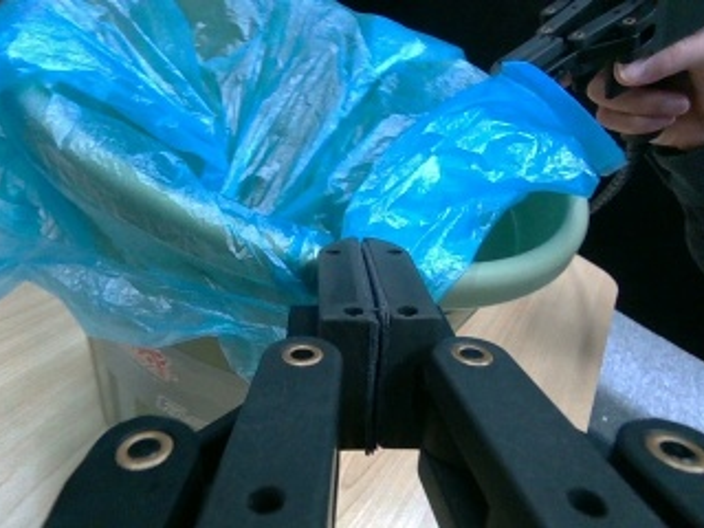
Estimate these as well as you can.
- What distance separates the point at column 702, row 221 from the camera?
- 14.2 inches
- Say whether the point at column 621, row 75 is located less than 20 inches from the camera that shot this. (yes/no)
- yes
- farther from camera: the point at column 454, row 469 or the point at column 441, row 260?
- the point at column 441, row 260
